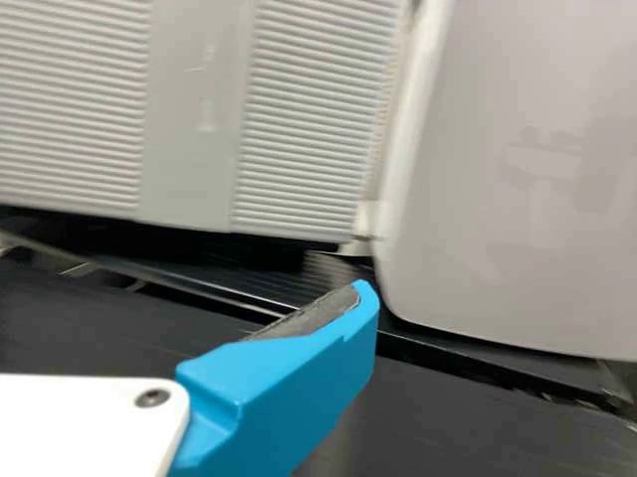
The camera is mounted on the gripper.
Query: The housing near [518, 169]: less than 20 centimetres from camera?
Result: no
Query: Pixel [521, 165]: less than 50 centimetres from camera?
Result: yes
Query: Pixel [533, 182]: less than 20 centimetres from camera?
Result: no
